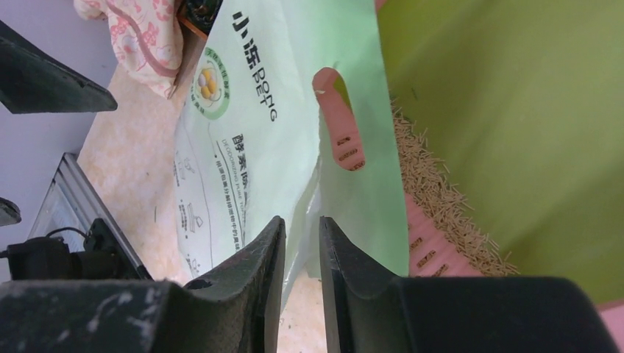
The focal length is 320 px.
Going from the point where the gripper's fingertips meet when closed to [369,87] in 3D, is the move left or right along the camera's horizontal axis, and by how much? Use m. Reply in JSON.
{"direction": "right", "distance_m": 0.031}

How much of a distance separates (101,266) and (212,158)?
41.6cm

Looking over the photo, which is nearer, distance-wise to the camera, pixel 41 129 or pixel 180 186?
pixel 180 186

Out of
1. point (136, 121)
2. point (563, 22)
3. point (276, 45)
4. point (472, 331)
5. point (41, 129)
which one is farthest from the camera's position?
point (41, 129)

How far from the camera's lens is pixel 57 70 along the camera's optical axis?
187mm

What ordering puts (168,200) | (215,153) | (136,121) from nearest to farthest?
(215,153) < (168,200) < (136,121)

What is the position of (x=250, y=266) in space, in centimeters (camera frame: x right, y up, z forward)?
(-1.7, -2.4, 8.7)

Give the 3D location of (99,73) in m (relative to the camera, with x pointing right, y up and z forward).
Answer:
(-0.439, 0.216, 0.649)

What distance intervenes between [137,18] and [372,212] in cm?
45.9

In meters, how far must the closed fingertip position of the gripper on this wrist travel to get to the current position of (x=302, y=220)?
0.021

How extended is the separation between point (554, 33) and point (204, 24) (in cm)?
39.5

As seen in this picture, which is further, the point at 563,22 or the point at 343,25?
the point at 563,22

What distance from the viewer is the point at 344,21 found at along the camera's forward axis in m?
0.148

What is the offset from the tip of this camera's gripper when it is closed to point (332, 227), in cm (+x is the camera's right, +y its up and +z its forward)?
(1.2, 0.1, -2.4)

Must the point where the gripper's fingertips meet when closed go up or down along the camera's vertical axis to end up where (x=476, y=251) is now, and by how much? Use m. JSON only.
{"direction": "down", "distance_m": 0.044}

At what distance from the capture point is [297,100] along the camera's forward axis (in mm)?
176

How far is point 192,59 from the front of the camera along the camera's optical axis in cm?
50.3

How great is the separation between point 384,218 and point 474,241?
0.427 ft

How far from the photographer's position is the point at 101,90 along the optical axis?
0.200m

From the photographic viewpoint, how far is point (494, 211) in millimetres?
278

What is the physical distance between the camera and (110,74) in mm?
667

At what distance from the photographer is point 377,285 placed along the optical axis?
0.071 metres

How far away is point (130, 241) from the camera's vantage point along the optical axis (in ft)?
1.794

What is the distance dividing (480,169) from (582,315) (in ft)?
0.930

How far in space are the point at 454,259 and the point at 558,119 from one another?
155 millimetres

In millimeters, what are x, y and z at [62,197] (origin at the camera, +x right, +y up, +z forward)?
(-536, -40, 676)

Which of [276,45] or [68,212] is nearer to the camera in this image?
[276,45]
